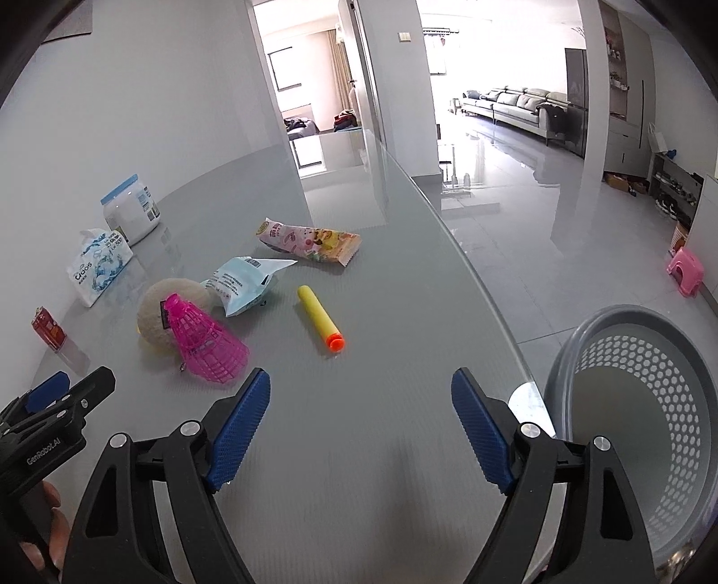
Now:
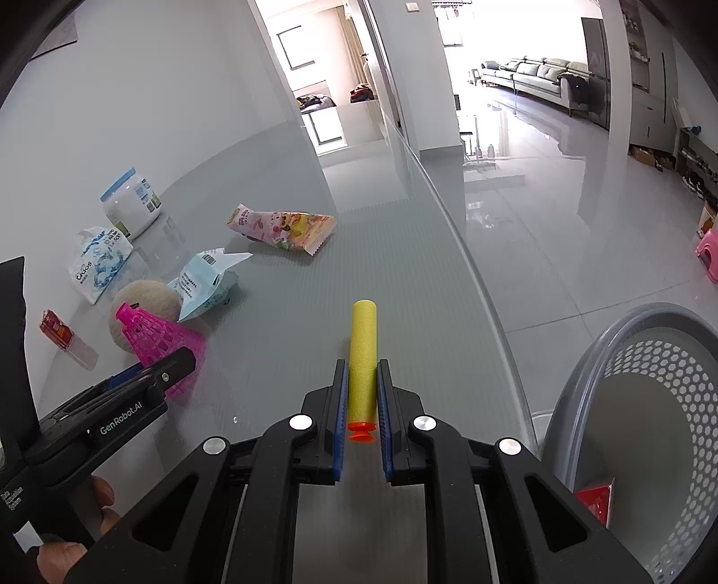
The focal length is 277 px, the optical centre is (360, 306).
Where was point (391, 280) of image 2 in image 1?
[415, 287]
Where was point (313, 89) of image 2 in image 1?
[297, 112]
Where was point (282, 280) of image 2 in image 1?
[317, 286]
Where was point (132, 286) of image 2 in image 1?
[167, 282]
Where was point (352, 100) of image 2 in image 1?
[336, 125]
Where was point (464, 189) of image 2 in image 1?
[441, 216]
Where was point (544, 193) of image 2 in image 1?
[518, 220]
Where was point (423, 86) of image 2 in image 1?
[407, 115]
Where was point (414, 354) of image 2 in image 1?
[443, 339]
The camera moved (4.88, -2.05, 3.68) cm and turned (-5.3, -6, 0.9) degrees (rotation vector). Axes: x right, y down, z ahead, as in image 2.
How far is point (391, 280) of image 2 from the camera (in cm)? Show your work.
Match in image 1: (415, 287)
Lens distortion: small
With the camera's turn undone = (415, 287) rotated by (5.3, 6, -0.9) degrees = (446, 259)
Shift in x = 446 - 391 = 55 px
Pixels from centre = 446 - 360 = 86 px
Depth = (focal length * move right - pixels from centre * move ahead) / shift = (277 * 4.88 - 86 * 3.68) / 55 = (1351.76 - 316.48) / 55 = 1035.28 / 55 = 18.8 cm
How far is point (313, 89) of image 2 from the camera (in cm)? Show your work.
Match in image 1: (297, 112)
Lens distortion: too large to triangulate
Estimated depth ~ 421.3 cm
